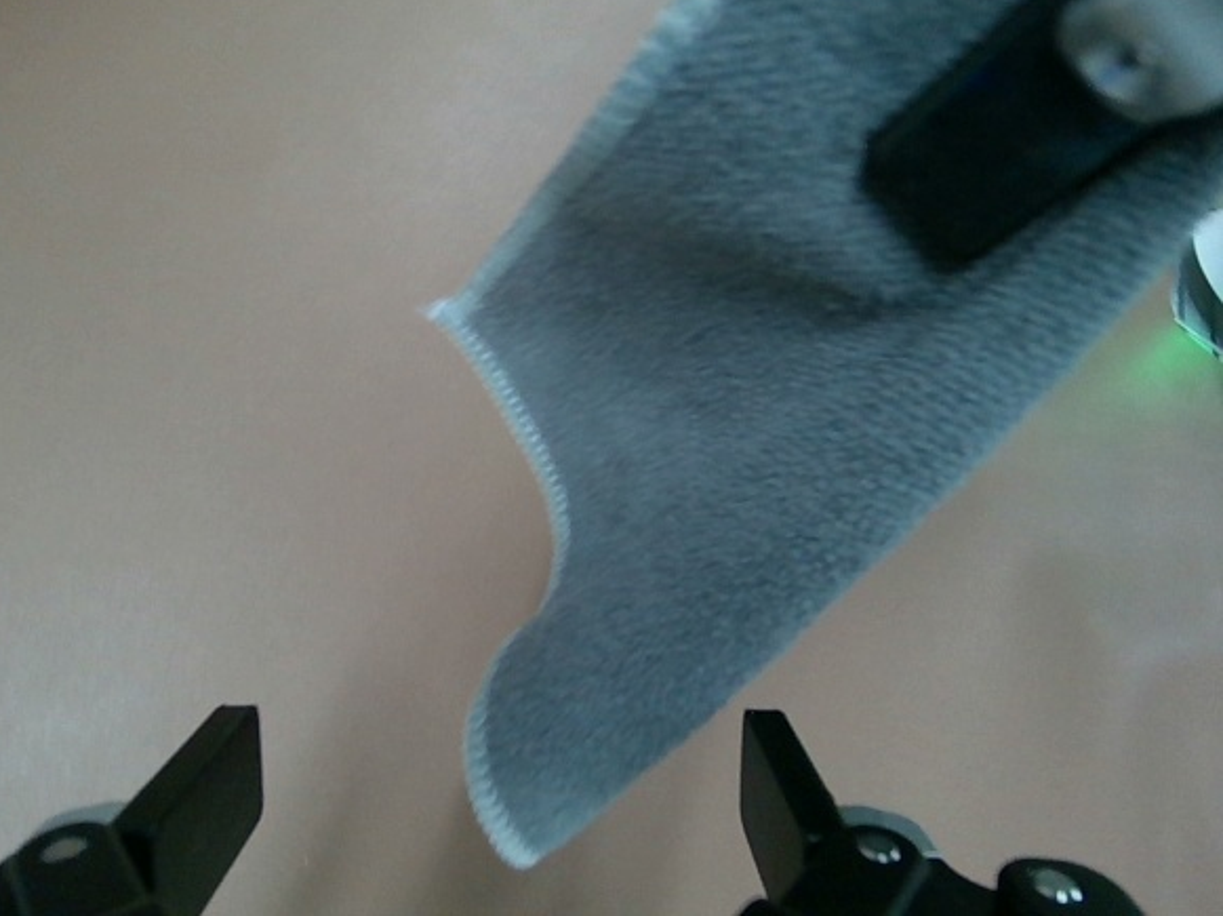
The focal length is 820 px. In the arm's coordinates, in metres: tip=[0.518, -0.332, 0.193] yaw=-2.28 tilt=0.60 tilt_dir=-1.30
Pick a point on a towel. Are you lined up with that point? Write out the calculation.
Towel: pixel (729, 367)
Going straight down, the gripper lands at: (504, 728)
Gap right in the image ≈ 0.024 m
Gap up in the image ≈ 0.058 m
Image right, in the arm's axes = (cos(yaw), sin(yaw)) = (cos(-2.28), sin(-2.28)) = (-0.651, -0.759)
Image up, in the arm's axes = (-sin(yaw), cos(yaw)) = (0.759, -0.651)
Move = gap right × image right + gap up × image up = 0.024 × (-0.651, -0.759) + 0.058 × (0.759, -0.651) = (0.028, -0.056) m
Goal = tip + move = (0.518, -0.332) + (0.028, -0.056) = (0.546, -0.388) m
Length of the move = √(0.028² + (-0.056)²) = 0.063 m
Lined up (within 0.02 m)? 0.063 ≥ 0.02, so no
